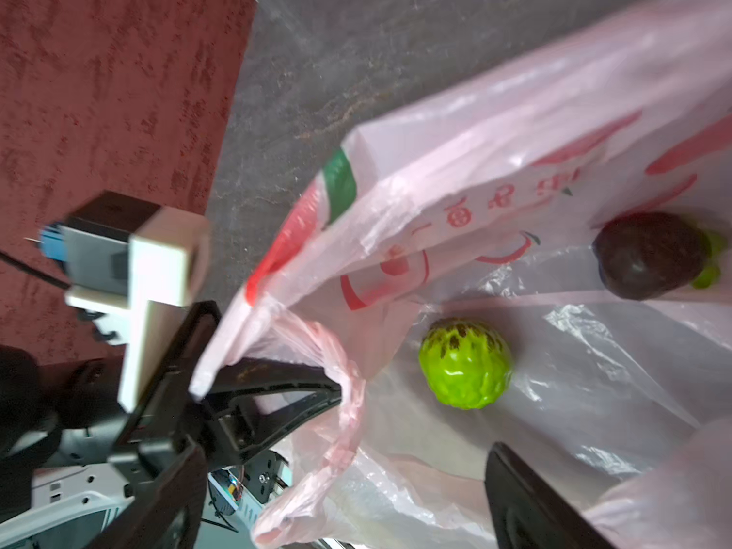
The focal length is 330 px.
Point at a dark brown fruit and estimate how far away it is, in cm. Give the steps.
Location: (650, 255)
Edge pixels: (642, 213), (662, 294)
Size in the image = √((662 - 642)² + (294 - 213)²) = 83 px
True size ≈ 5.4 cm
Depth = focal length · true size / size in the image = 330 · 5.4 / 83 = 21.5 cm
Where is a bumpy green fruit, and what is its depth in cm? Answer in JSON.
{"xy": [467, 370], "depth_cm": 25.7}
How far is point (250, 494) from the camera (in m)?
0.465
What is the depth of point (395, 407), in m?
0.359
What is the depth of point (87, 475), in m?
0.361
